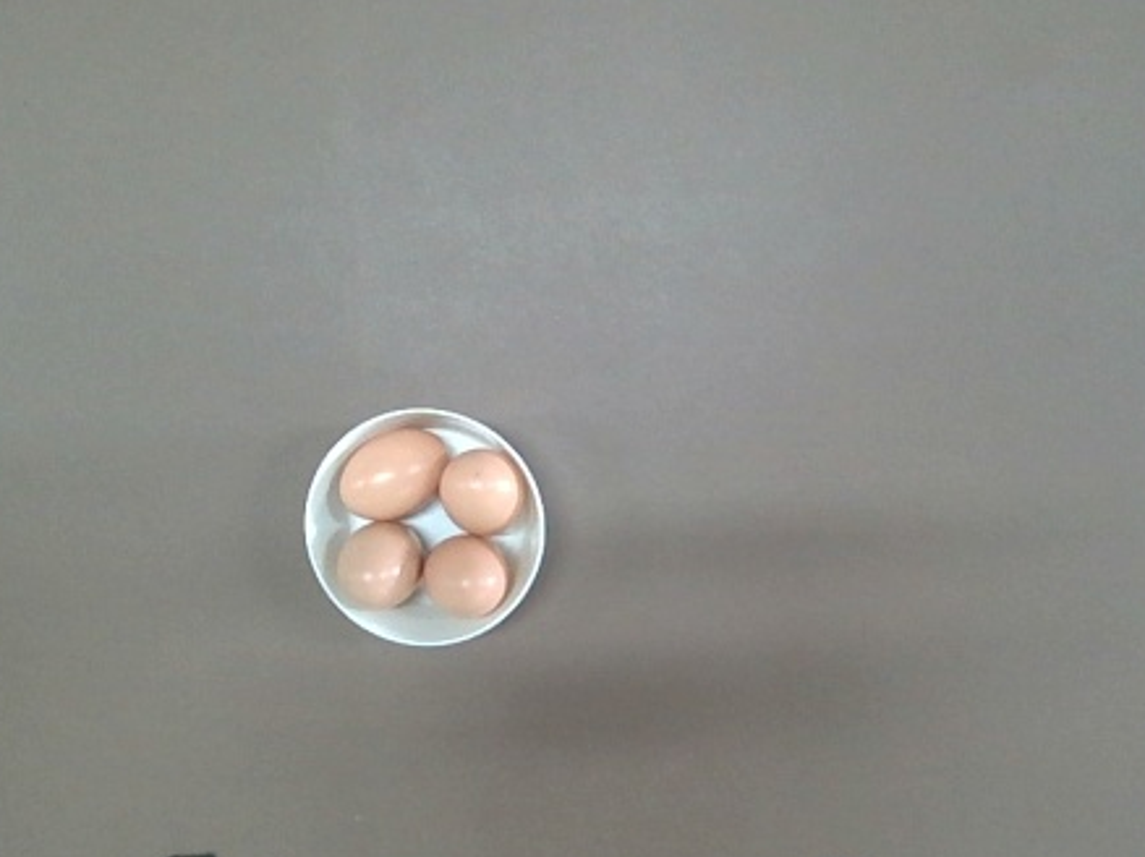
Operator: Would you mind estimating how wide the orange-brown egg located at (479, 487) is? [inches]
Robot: 1.6 inches
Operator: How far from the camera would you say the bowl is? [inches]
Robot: 20.2 inches
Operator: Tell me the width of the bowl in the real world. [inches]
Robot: 4.8 inches
